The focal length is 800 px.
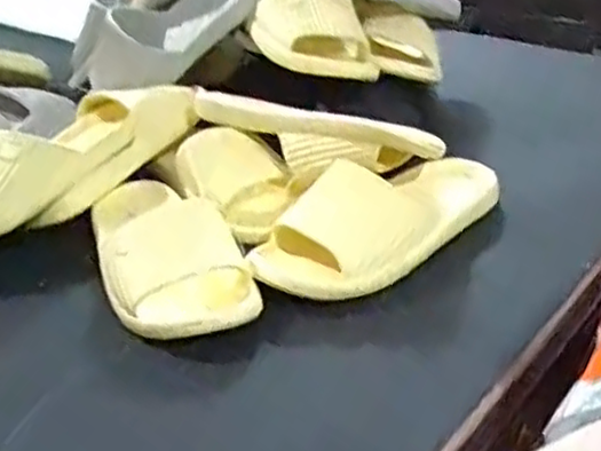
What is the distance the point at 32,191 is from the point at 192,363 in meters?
0.23

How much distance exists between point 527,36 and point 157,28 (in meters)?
0.73

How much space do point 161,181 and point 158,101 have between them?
0.08 meters

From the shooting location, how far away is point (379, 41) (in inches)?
35.43

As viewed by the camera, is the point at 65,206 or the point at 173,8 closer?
the point at 65,206

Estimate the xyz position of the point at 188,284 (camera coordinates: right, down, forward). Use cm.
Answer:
(-8.3, 4.4, 59.7)

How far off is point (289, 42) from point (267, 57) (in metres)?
0.03

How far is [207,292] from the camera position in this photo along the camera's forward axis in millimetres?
593

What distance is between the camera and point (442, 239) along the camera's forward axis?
0.65 metres

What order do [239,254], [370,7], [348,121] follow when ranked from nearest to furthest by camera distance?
1. [239,254]
2. [348,121]
3. [370,7]

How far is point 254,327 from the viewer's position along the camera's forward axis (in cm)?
60.5

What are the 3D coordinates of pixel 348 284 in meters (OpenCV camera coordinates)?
(0.037, 0.046, 0.619)

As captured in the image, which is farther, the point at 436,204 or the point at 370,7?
the point at 370,7

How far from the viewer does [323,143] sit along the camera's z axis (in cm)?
70.5

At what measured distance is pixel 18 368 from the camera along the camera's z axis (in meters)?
0.61

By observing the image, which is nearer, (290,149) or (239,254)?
(239,254)

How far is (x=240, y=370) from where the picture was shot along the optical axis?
23.43 inches

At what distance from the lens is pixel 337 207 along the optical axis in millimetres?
646

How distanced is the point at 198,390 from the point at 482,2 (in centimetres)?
100.4

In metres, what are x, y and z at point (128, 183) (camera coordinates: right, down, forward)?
(-0.161, -0.039, 0.759)

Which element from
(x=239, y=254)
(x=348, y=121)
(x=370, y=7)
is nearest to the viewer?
(x=239, y=254)

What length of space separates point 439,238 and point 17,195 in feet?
1.17

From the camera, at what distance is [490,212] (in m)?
0.69
